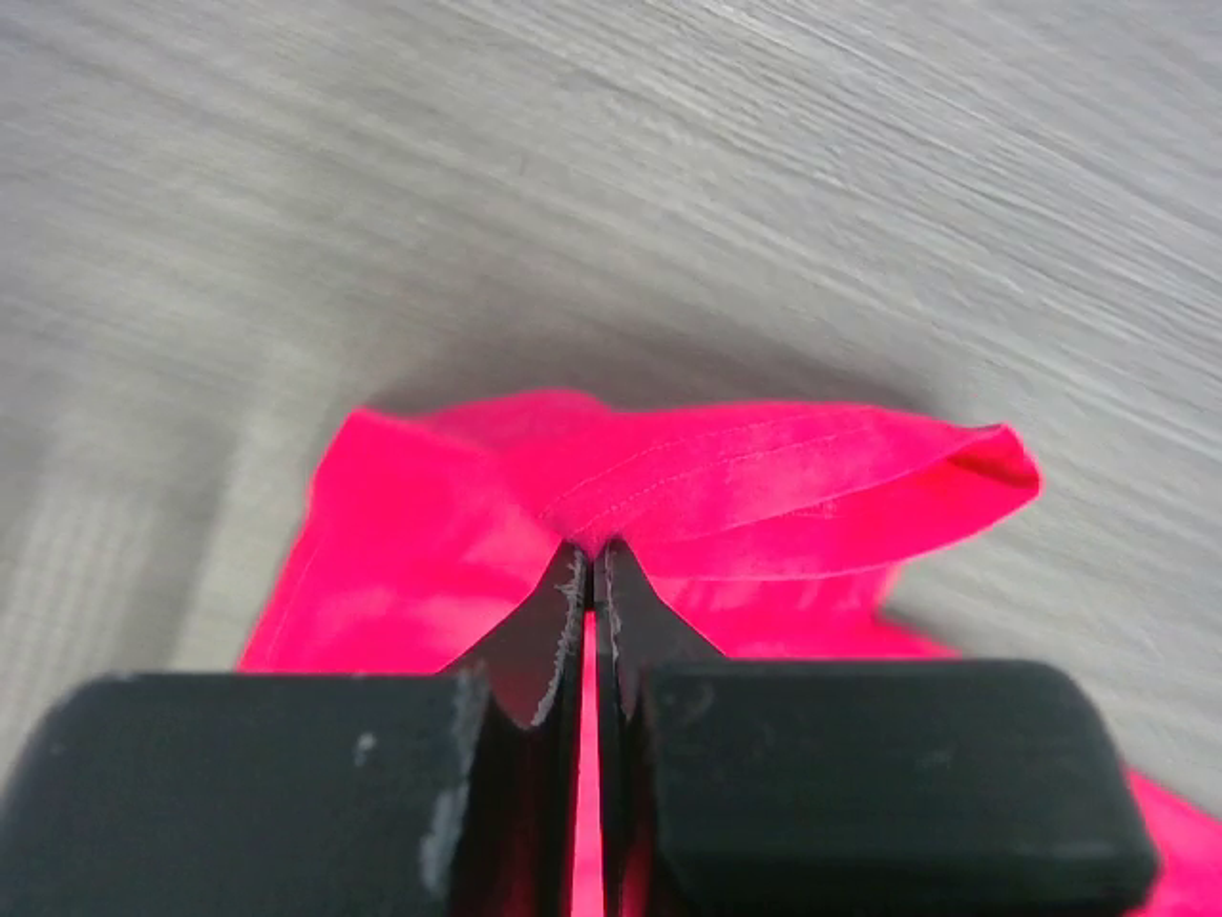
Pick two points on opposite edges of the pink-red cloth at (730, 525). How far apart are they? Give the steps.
Physical size ≈ 24.4 cm
Edges: (300, 538), (1003, 517)
Size in pixels = sqrt((1003 - 300)^2 + (538 - 517)^2) = 703 px
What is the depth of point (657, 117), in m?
0.238
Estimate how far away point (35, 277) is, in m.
0.211
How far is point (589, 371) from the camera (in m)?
0.247
